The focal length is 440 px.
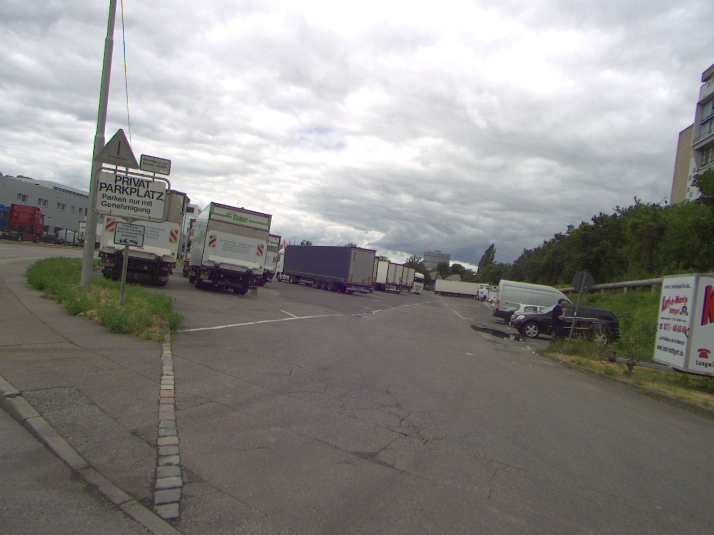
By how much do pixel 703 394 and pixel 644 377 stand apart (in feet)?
4.22

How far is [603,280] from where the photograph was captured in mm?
52240

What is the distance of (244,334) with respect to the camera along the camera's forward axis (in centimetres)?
879

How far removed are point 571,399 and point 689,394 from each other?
3.02 meters

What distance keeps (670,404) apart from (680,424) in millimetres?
1637

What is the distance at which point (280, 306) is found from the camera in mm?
16408

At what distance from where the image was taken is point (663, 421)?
668 cm

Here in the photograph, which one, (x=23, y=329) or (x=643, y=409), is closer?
(x=23, y=329)

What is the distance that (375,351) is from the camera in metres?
9.05

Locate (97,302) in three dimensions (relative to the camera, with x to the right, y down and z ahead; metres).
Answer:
(-5.43, 0.71, 9.00)

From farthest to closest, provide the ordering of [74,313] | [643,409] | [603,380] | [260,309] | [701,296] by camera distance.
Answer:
[260,309], [603,380], [701,296], [74,313], [643,409]

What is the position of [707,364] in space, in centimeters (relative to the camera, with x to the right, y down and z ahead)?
(688, 185, 890)

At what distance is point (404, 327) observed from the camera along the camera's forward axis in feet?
52.9

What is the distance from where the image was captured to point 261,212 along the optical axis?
736 inches

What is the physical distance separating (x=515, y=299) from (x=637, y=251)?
21968mm

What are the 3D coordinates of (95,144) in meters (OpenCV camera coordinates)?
(-6.46, -2.91, 10.69)

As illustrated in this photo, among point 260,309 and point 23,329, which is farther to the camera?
point 260,309

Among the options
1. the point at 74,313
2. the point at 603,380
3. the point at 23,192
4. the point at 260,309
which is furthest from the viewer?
the point at 23,192

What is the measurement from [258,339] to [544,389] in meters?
5.29

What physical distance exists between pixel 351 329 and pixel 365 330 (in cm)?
50

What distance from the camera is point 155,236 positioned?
15.9 metres

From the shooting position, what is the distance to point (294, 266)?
152ft

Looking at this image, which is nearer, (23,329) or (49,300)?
(23,329)
